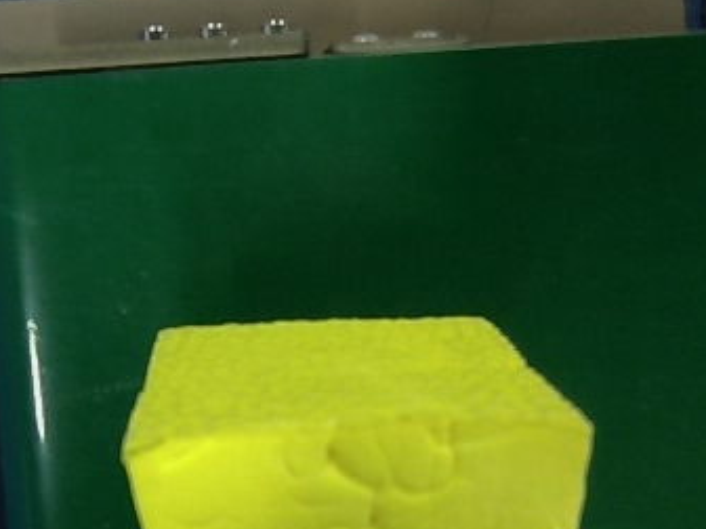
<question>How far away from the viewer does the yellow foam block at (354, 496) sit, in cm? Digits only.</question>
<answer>12.7</answer>
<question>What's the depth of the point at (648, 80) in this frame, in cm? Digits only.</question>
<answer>23.5</answer>
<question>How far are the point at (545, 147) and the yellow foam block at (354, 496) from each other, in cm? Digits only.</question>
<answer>12.8</answer>
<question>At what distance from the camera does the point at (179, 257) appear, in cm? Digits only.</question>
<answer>22.0</answer>
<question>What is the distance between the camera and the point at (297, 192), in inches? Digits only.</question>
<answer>8.8</answer>
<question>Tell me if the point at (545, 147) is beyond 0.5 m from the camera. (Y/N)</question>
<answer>N</answer>
